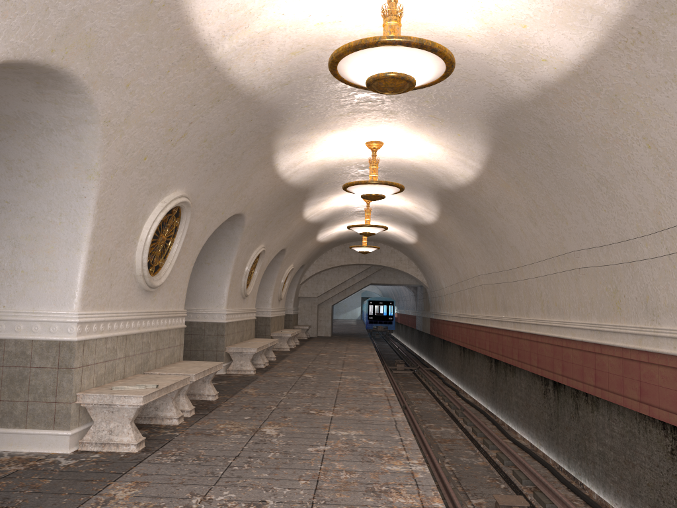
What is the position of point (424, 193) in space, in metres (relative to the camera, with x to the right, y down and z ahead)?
(1.82, -1.29, 12.49)

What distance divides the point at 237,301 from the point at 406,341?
2577 centimetres

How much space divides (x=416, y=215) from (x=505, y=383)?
4.90m

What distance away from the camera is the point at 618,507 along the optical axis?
7.02 m

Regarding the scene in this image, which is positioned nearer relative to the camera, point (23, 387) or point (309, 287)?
point (23, 387)

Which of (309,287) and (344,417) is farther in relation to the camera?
(309,287)

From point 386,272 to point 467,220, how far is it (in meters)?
14.1

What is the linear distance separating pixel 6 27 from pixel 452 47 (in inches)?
159

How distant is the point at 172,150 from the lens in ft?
19.8

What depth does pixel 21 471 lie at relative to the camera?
4.55 m

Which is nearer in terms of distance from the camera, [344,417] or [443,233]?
[344,417]

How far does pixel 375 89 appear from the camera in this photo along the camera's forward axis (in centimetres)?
470

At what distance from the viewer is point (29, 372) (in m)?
5.20

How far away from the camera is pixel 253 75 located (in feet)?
19.4

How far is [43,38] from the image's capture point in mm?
3531

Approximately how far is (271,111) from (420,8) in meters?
2.41

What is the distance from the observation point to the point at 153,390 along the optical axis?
5527mm

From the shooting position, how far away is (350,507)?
396 centimetres

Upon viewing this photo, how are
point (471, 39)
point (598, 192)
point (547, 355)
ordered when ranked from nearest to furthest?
point (471, 39) → point (598, 192) → point (547, 355)

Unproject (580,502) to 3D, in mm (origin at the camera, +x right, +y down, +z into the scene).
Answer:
(3044, 3127, 7385)

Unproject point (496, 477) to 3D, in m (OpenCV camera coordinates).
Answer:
(2.36, 3.35, 8.78)

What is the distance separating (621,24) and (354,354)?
13.0 m

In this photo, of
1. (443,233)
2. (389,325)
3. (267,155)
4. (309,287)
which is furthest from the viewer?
(389,325)
